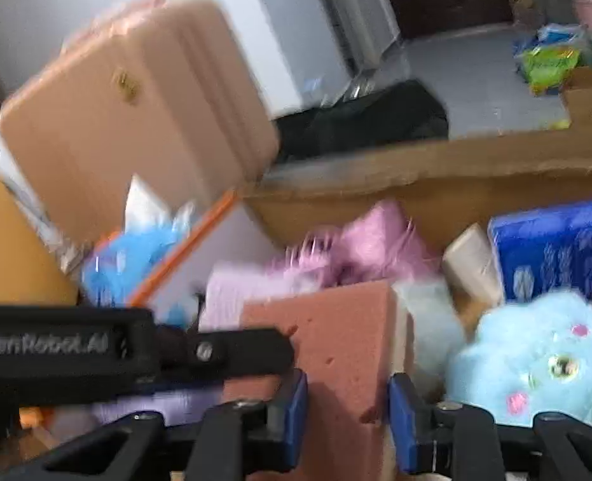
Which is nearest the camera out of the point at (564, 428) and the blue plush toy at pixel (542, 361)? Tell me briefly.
The point at (564, 428), by the look of it.
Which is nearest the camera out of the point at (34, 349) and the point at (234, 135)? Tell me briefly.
The point at (34, 349), by the look of it.
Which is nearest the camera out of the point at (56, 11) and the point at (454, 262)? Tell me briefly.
The point at (454, 262), by the look of it.
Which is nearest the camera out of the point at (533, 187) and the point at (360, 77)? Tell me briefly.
The point at (533, 187), by the look of it.
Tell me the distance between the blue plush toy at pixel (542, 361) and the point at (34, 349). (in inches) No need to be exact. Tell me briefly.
~7 in
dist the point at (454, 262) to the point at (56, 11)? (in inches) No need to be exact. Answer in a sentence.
They're about 145 in apart.
